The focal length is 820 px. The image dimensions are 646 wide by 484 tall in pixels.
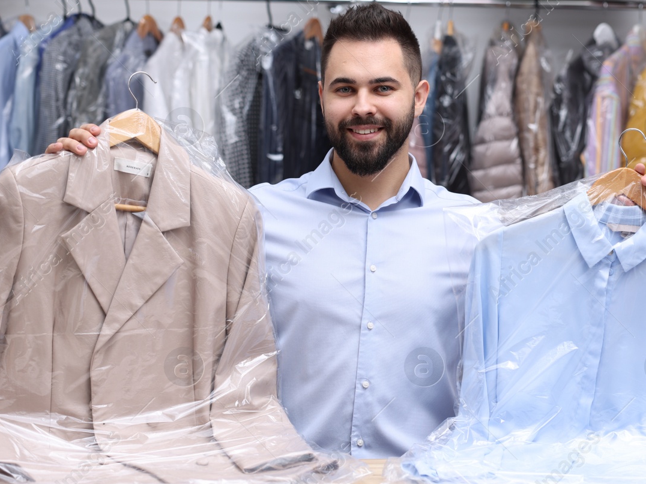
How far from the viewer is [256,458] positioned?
1342 millimetres

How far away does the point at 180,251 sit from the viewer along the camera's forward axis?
60.3 inches

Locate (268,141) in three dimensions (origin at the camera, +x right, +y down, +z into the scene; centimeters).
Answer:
(-18, -33, 264)

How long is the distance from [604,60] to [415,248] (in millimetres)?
1533

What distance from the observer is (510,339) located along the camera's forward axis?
153 centimetres

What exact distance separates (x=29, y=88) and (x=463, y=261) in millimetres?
1683

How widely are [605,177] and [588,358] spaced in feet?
1.17

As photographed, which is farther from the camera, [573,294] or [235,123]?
[235,123]

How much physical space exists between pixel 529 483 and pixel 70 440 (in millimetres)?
771

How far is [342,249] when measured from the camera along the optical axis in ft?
5.71

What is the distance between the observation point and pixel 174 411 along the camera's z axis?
1448 millimetres

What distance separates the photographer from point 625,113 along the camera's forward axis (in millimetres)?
2838

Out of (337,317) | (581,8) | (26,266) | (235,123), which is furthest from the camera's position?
(581,8)

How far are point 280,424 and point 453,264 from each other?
493mm

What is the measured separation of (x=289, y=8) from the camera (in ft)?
10.6

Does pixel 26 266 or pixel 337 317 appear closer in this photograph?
pixel 26 266

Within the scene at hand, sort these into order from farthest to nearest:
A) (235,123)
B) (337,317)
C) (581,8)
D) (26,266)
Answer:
(581,8), (235,123), (337,317), (26,266)

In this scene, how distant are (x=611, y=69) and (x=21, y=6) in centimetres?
218

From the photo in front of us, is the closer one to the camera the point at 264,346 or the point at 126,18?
the point at 264,346

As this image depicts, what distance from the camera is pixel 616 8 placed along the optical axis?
3.11 meters

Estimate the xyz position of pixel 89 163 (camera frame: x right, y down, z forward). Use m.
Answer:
(-0.43, -0.14, 1.49)

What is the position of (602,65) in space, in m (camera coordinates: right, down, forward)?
(0.96, -0.61, 2.84)

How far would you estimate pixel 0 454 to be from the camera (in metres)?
1.27
